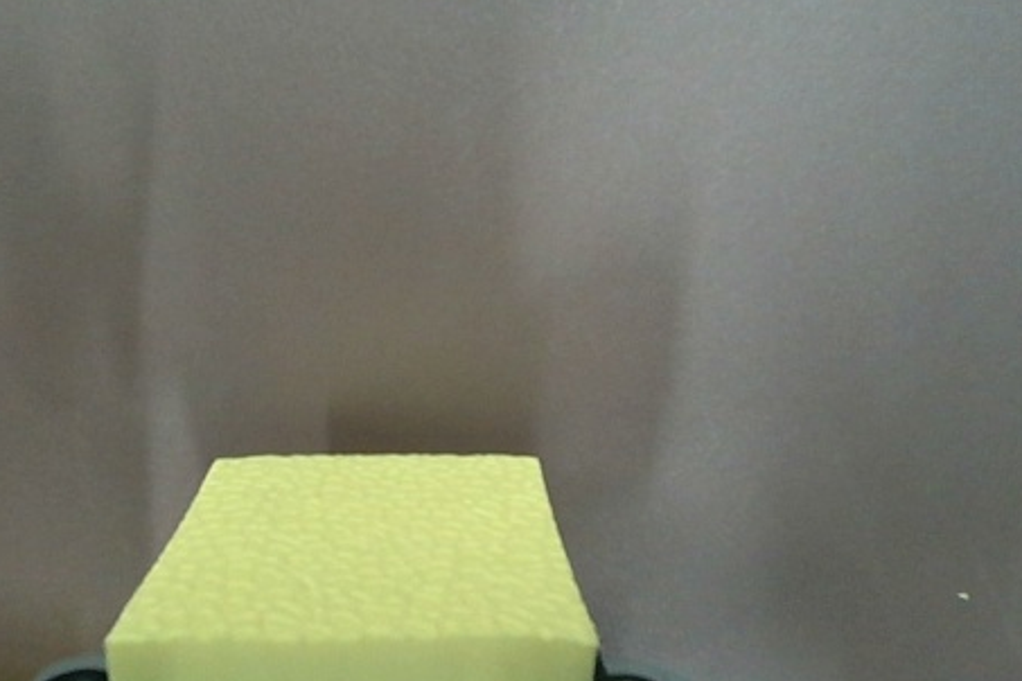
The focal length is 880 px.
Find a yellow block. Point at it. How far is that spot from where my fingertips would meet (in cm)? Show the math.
Where the fingertips would meet: pixel (374, 644), depth ≈ 16.4 cm
Yellow block: pixel (355, 652), depth ≈ 10.5 cm
Forward = object depth - fingertip depth = 10.5 - 16.4 = -5.9 cm
Right of the fingertips ≈ 0.1 cm
Down from the fingertips ≈ -2.1 cm
Straight-line distance = √(forward² + right² + down²) = √((-5.9)² + 0.1² + (-2.1)²) = 6.3 cm
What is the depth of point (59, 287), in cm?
17.2
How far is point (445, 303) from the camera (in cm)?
16.7
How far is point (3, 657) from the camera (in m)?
0.19
